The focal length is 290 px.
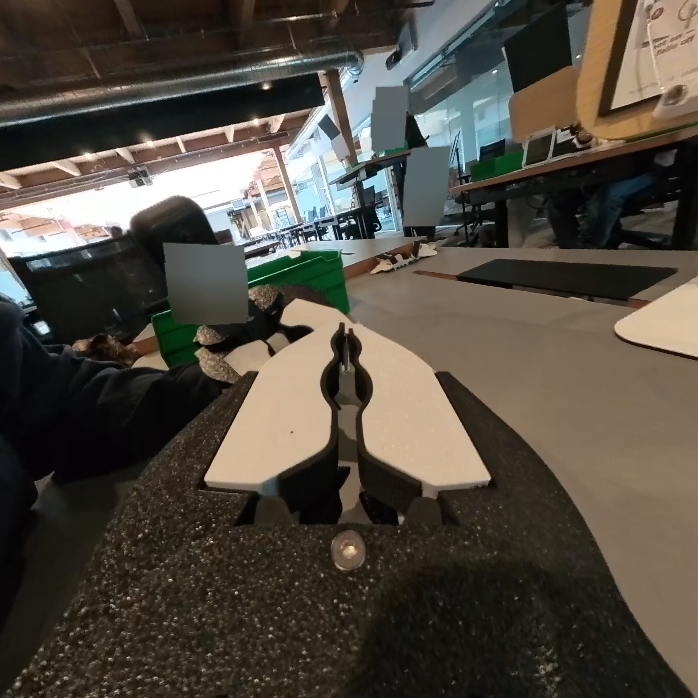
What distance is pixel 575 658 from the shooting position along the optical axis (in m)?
0.038

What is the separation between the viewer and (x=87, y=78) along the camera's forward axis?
344.2cm

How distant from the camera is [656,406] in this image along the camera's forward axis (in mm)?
183

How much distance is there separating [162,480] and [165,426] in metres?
0.273

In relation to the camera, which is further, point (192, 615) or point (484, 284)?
point (484, 284)

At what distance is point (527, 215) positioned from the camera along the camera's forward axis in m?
2.377

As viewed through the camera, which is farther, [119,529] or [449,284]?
[449,284]

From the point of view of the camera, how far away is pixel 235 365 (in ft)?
0.621

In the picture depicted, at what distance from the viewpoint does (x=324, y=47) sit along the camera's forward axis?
418.4 centimetres

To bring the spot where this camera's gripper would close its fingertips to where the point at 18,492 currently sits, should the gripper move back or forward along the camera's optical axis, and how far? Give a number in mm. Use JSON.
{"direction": "forward", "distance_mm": 83}

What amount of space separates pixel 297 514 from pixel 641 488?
0.183 metres

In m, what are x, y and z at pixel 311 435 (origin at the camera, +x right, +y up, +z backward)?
(-0.009, -0.022, -0.073)

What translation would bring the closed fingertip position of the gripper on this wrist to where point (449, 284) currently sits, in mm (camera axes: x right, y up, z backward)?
(172, 101, -356)

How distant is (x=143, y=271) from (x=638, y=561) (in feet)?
5.469

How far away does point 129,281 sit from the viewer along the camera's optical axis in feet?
4.272

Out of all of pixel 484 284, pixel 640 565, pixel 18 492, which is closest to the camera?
pixel 640 565

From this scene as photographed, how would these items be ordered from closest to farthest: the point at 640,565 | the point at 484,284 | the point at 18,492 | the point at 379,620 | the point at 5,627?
the point at 379,620
the point at 640,565
the point at 5,627
the point at 18,492
the point at 484,284

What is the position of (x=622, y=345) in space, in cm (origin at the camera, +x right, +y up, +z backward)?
(22.6, 0.3, -24.2)

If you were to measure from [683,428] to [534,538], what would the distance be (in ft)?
0.635

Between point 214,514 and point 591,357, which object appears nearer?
point 214,514

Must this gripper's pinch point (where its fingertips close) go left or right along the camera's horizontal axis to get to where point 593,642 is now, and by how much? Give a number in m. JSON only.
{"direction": "right", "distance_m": 0.033}

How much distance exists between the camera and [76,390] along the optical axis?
29.2 centimetres

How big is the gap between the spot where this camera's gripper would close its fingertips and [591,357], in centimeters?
22.2

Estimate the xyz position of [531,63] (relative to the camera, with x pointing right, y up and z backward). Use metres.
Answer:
(0.899, 1.407, -1.443)

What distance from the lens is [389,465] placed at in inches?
2.61

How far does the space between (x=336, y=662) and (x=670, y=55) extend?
0.398m

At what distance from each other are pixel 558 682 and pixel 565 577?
0.054 feet
